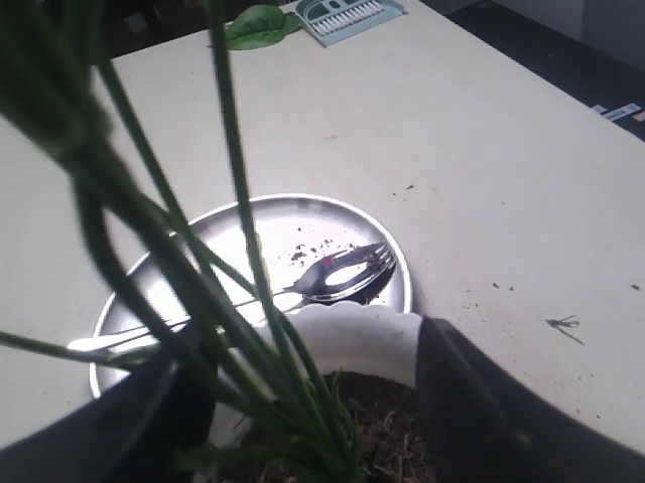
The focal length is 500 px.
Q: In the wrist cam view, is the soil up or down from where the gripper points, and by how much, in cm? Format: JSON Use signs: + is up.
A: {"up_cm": -6.4}
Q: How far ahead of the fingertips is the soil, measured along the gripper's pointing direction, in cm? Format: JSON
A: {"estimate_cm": 5.6}
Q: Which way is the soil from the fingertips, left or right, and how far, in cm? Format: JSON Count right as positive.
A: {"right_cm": 2.5}
